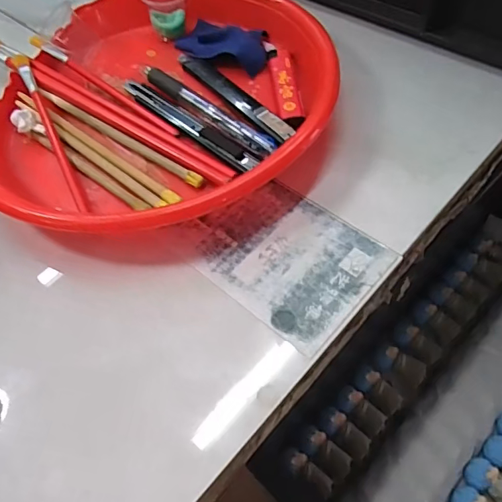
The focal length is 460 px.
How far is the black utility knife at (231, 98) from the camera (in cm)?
33.0
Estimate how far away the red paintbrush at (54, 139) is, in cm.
32.1
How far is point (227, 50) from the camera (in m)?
0.361
